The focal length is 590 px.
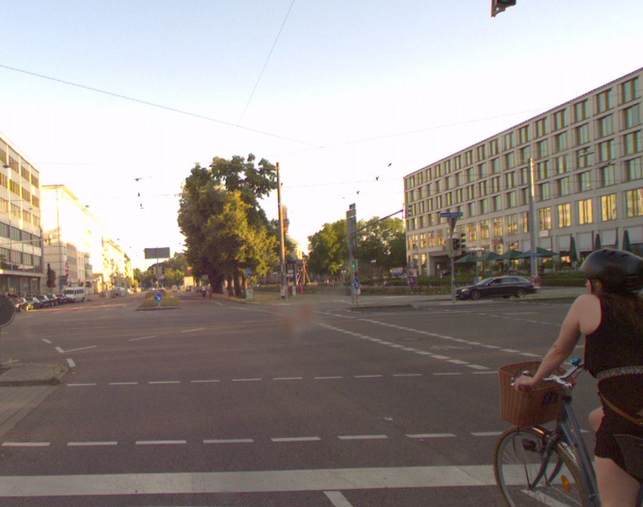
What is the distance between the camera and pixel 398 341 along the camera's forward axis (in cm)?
1604

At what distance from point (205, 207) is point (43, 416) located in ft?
210

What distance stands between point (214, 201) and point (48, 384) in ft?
196

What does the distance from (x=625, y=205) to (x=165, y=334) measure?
72.4 m

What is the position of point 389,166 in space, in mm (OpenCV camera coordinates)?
(2185, -3147, 23380)

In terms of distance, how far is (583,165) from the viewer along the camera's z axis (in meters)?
86.6

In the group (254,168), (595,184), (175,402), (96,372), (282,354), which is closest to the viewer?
(175,402)

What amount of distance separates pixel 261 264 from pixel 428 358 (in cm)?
4626

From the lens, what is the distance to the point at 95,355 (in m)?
12.9

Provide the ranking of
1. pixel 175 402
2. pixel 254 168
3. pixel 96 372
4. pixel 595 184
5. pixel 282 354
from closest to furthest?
1. pixel 175 402
2. pixel 96 372
3. pixel 282 354
4. pixel 254 168
5. pixel 595 184

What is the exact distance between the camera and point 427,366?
11703mm

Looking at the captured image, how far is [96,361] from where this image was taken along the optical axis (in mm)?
11960

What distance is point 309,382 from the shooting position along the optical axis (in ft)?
31.6

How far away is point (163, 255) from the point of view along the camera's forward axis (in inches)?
1761

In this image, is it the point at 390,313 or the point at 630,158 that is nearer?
the point at 390,313

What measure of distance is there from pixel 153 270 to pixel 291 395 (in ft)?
125

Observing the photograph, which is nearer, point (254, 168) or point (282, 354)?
point (282, 354)

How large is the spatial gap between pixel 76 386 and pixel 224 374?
2660 millimetres

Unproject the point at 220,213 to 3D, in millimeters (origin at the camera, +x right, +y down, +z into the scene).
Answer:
(-12031, -4579, 67842)

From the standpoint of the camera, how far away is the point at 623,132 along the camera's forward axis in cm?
7975

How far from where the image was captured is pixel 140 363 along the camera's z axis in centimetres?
1162

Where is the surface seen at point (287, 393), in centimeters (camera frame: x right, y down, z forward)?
(-54, 201, 860)

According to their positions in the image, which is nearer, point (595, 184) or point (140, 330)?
point (140, 330)
